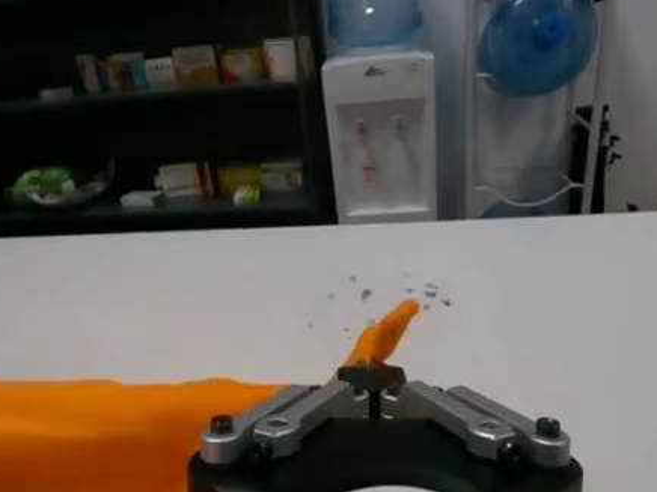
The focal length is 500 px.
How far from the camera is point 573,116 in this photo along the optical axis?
1572mm

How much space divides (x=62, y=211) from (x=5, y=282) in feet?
4.576

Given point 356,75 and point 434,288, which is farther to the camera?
point 356,75

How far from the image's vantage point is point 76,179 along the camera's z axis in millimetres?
1826

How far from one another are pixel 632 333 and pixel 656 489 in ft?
0.431

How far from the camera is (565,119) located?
5.349 ft

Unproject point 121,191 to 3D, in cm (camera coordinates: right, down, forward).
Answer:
(-79.9, -20.9, 195.6)

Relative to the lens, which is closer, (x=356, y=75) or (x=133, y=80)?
(x=356, y=75)

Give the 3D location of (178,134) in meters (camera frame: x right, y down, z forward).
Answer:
(-0.549, -0.408, 1.857)

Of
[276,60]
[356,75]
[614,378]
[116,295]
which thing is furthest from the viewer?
[276,60]

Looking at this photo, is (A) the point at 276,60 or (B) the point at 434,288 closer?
(B) the point at 434,288

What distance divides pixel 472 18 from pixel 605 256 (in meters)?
1.101

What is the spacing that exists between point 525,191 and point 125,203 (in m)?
1.401

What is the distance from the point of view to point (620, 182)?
1698 millimetres

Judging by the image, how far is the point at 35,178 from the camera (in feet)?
5.779

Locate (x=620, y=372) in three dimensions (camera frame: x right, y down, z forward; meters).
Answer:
(0.186, 0.081, 0.308)

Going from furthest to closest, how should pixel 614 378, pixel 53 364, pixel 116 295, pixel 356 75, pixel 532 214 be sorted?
pixel 532 214
pixel 356 75
pixel 116 295
pixel 53 364
pixel 614 378

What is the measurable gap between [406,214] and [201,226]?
29.30 inches

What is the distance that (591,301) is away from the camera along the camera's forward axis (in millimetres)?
379

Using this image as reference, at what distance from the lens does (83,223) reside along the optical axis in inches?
74.33

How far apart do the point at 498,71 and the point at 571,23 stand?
0.204 metres

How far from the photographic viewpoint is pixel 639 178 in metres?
1.683

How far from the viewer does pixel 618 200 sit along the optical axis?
1.720 metres
